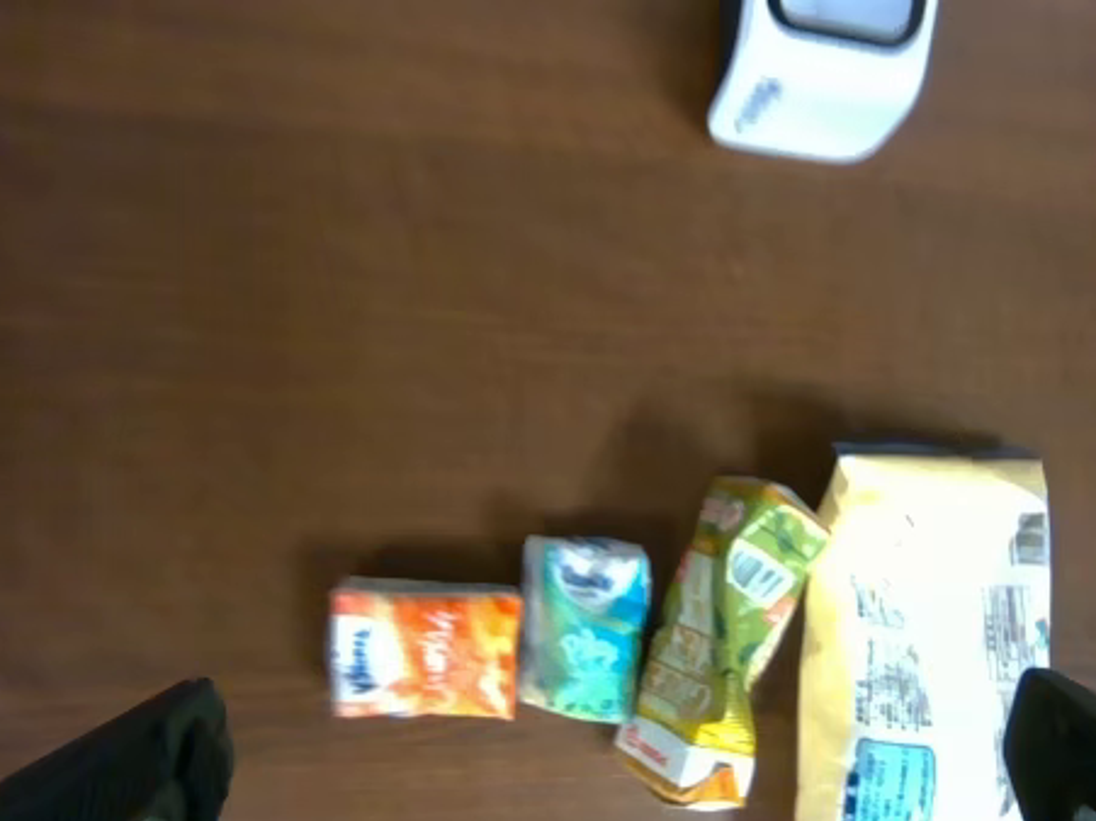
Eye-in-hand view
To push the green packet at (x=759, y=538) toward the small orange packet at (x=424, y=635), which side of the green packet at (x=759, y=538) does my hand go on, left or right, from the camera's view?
Right
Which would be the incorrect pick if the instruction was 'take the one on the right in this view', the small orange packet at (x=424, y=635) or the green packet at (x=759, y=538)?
The small orange packet
